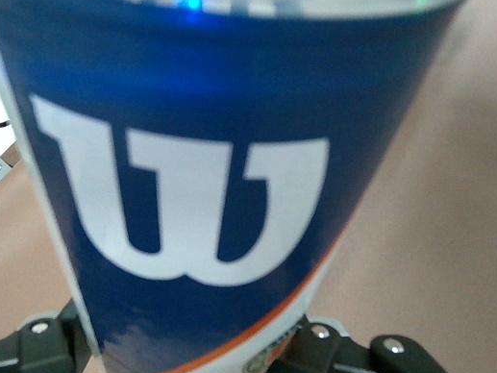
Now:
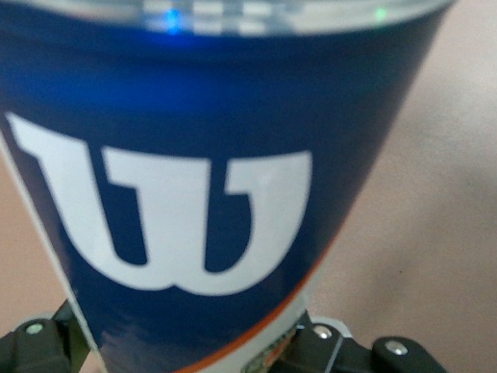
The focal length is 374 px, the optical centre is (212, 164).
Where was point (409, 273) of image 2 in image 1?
[457, 241]
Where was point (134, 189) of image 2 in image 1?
moved
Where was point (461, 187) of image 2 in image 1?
[490, 147]
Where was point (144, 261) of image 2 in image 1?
moved
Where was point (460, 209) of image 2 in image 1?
[492, 169]
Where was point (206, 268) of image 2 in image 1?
moved
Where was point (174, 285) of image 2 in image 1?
moved
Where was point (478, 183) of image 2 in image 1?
out of view
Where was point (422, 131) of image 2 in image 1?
[449, 92]
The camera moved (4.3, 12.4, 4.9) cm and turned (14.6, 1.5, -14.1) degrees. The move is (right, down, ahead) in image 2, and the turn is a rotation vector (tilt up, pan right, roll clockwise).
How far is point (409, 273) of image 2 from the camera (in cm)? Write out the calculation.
In image 1: (457, 241)
Lens distortion: small
Corrected for the turn = (457, 241) rotated by (-14.6, -1.5, 14.1) degrees = (429, 410)
Parallax in y = 410 - 273 = 137 px
Pixels from centre = 410 - 164 = 246 px
Depth = (focal length · move down - pixels from centre · move ahead) / parallax = (374 · 12.4 - 246 · 4.9) / 137 = (4637.6 - 1205.4) / 137 = 3432.2 / 137 = 25.1 cm
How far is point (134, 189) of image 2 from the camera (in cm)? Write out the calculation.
In image 1: it moved, so can't triangulate
Estimated depth ≈ 5.3 cm
